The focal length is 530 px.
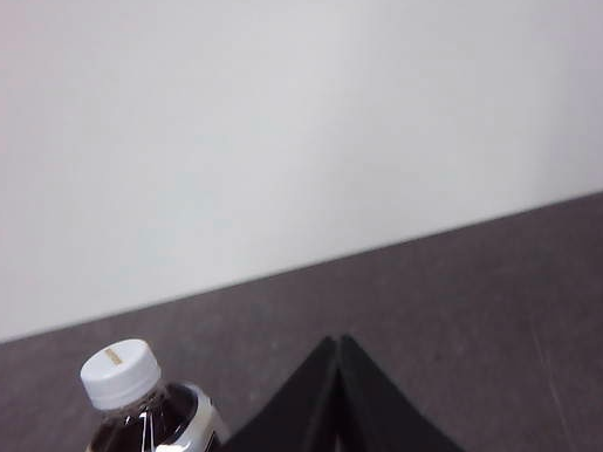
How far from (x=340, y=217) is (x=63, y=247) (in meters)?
0.39

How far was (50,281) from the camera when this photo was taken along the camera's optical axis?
2.567ft

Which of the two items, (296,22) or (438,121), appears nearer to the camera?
(296,22)

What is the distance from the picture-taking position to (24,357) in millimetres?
762

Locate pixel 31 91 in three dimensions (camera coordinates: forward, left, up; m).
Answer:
(0.688, 0.338, 0.168)

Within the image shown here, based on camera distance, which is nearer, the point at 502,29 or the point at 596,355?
the point at 596,355

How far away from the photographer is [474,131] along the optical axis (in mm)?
707

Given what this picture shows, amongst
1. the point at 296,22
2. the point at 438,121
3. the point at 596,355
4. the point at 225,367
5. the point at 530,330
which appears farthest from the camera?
the point at 438,121

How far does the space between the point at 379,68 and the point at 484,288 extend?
1.004 feet

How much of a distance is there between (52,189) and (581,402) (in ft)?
2.20

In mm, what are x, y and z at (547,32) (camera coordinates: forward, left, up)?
(658, -313, 247)

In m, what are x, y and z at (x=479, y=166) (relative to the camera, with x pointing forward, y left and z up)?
(0.726, -0.249, 0.083)

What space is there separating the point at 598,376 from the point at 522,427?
0.09 m

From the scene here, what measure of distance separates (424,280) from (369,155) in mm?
188

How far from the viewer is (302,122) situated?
27.60 inches

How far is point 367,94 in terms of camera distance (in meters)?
0.69

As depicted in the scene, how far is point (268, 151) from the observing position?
71.5 cm

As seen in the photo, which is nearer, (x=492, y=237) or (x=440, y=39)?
(x=440, y=39)

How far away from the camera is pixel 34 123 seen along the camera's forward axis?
2.302 feet

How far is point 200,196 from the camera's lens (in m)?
0.74

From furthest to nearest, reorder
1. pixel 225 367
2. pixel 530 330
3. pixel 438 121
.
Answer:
pixel 438 121 > pixel 225 367 > pixel 530 330

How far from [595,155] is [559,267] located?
0.737 ft

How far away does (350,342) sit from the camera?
11.3 cm
